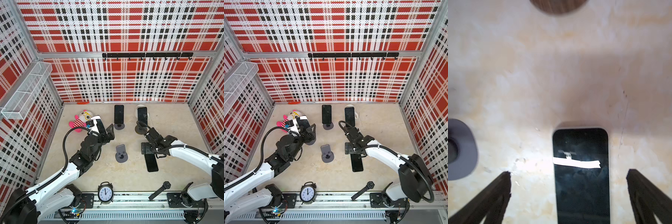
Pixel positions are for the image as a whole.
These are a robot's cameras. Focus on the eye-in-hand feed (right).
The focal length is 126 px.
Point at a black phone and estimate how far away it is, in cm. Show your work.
Location: (581, 174)
Edges: (555, 176), (609, 175)
Size in pixels = √((609 − 555)² + (176 − 175)²) = 54 px
Real size ≈ 7.2 cm
Distance = focal length × real size / size in pixels = 126 × 7.2 / 54 = 16.8 cm
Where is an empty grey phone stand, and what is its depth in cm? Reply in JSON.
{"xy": [451, 149], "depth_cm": 17.3}
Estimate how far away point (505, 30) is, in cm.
16.3
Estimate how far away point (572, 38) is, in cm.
15.7
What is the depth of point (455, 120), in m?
0.18
